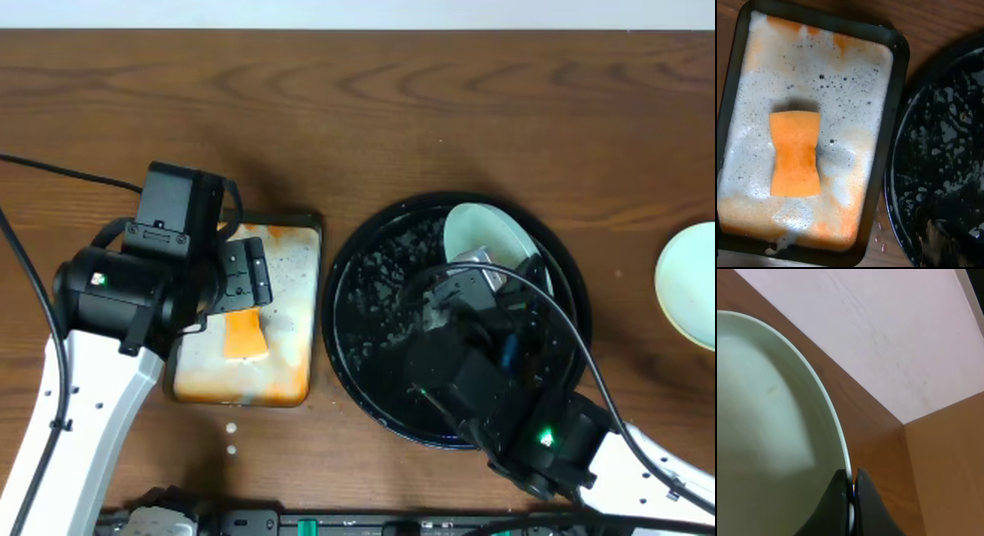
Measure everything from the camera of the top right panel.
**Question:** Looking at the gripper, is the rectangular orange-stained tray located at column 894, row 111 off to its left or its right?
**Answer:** right

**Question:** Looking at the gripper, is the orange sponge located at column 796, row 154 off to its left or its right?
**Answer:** left

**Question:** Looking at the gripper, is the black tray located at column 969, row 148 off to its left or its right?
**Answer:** right

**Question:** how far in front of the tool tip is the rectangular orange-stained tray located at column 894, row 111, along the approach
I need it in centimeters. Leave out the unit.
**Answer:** 20.3

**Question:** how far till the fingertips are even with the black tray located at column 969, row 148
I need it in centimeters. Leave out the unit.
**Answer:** 19.7

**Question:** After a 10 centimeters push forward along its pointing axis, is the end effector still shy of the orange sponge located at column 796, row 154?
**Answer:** Yes.

